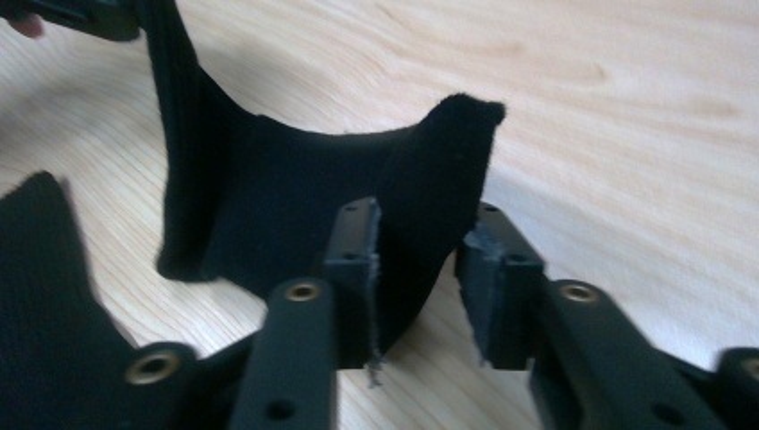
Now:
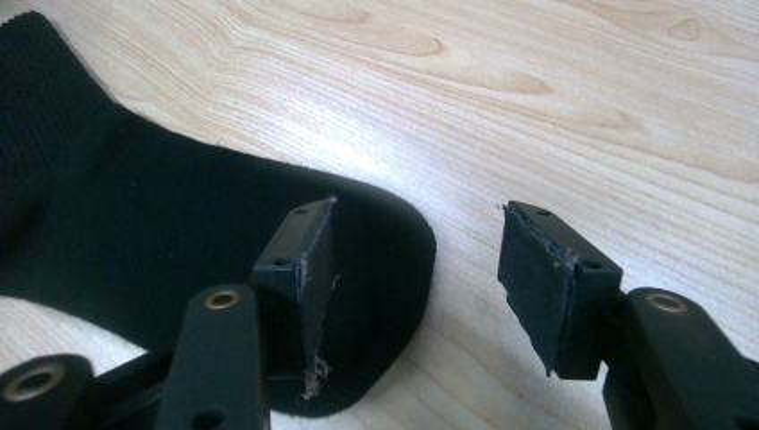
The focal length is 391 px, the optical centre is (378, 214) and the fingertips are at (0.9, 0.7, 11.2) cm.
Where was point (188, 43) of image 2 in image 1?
[347, 75]
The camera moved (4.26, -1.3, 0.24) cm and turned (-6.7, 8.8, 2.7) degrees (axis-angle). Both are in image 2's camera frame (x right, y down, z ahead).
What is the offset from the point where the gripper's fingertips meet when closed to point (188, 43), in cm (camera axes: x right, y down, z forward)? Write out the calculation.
In image 1: (347, 75)
Lens distortion: small
Corrected for the turn = (347, 75) rotated by (6.7, -8.8, -2.7) degrees = (274, 20)
Parallax in x = 274 - 188 = 86 px
Pixels from centre = 274 - 378 = -104 px
Depth = (focal length * move right - pixels from centre * move ahead) / parallax = (391 * 4.26 - (-104) * 0.24) / 86 = (1665.66 - (-24.96)) / 86 = 1690.62 / 86 = 19.7 cm
Right of the camera = (x - centre x) * depth / focal length = (188 - 378) * 19.7 / 391 = -9.6 cm
Down from the camera = (y - centre y) * depth / focal length = (43 - 214) * 19.7 / 391 = -8.6 cm
From the fingertips = (right, down, depth) - fingertips = (-9.6, -8.6, 19.7) - (0.9, 0.7, 11.2) = (-10.5, -9.3, 8.5) cm
Is that point where the fingertips would close? no
